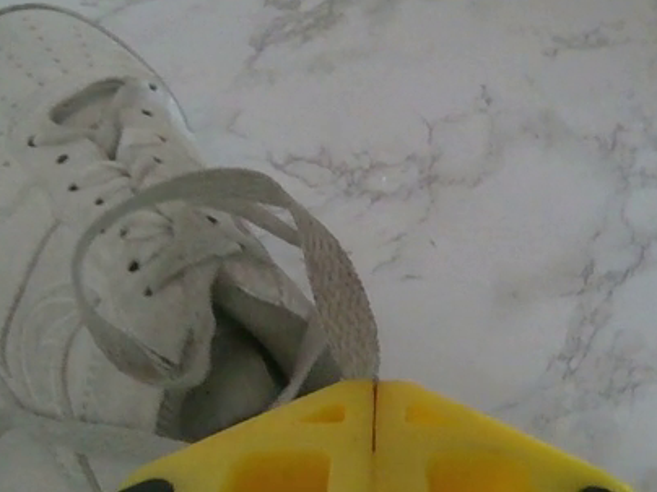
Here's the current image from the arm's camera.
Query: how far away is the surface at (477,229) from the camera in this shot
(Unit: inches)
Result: Approx. 12.4 in
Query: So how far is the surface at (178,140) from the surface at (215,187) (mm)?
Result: Approx. 49 mm
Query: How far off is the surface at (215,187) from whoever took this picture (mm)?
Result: Approx. 175 mm
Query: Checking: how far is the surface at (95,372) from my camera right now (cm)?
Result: Approx. 16.6 cm
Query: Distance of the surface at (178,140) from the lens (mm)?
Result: Approx. 216 mm
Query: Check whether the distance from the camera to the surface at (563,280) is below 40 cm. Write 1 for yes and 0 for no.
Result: 1
